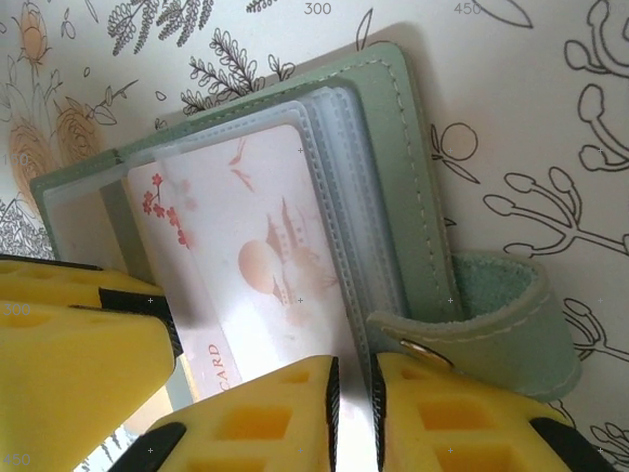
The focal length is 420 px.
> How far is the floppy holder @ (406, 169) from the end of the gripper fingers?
47 millimetres in a straight line.
